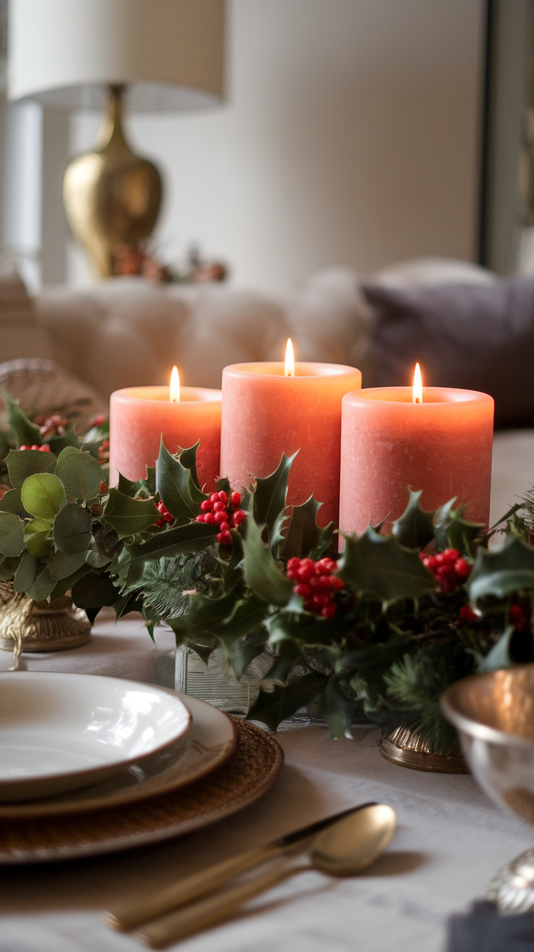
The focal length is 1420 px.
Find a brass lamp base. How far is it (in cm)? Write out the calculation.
Position in the image: (110, 194)
Edge pixels: (107, 276), (116, 85)
Span in pixels = sqrt((116 - 107)**2 + (276 - 85)**2) = 191 px
Real span ~ 33.7 cm
Depth = focal length * real span / span in pixels = 1420 * 33.7 / 191 = 250.5 cm
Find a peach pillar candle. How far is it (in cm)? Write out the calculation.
Position in the image: (286, 427)
Edge pixels: (259, 363), (327, 522)
Span in pixels = sqrt((327 - 259)**2 + (522 - 363)**2) = 173 px
Real span ~ 9.8 cm
Depth = focal length * real span / span in pixels = 1420 * 9.8 / 173 = 80.4 cm
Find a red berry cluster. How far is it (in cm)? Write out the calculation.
Position in the image: (316, 585)
Edge pixels: (296, 558), (335, 615)
Span in pixels = sqrt((335 - 296)**2 + (615 - 558)**2) = 69 px
Real span ~ 3.3 cm
Depth = focal length * real span / span in pixels = 1420 * 3.3 / 69 = 67.9 cm
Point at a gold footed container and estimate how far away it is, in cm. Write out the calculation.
Position in the image: (418, 753)
Edge pixels: (380, 740), (469, 770)
Span in pixels = sqrt((469 - 380)**2 + (770 - 740)**2) = 94 px
Real span ~ 4.7 cm
Depth = focal length * real span / span in pixels = 1420 * 4.7 / 94 = 71.0 cm
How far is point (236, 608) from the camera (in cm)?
70.0
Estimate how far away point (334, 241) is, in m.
3.276
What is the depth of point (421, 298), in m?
2.212
